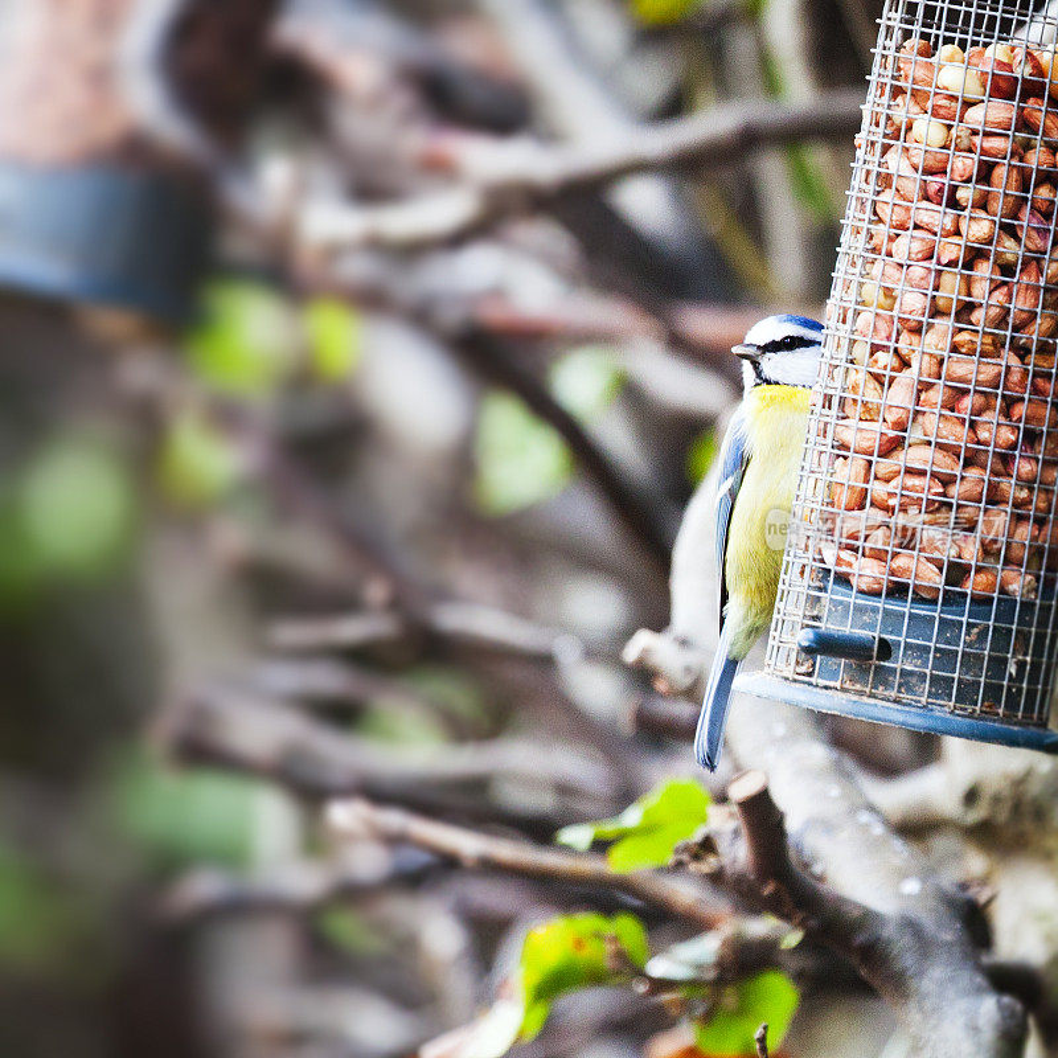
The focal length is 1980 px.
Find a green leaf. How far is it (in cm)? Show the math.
Position in the image: (646, 825)
Edge pixels: (561, 844), (709, 802)
Span in the image = √((709 - 561)² + (844 - 802)²) = 154 px
True span ≈ 3.4 cm
Distance from the camera = focal length × true span / span in the image = 1980 × 3.4 / 154 = 43.7 cm
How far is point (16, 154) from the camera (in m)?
0.741
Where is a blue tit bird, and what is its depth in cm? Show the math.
Position in the image: (758, 501)
Edge pixels: (710, 767), (786, 315)
Span in the image = √((786 - 710)² + (767 - 315)²) = 458 px
True span ≈ 11.5 cm
Distance from the camera = focal length × true span / span in the image = 1980 × 11.5 / 458 = 49.7 cm
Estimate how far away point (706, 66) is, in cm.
66.6
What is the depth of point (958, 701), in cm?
45.1
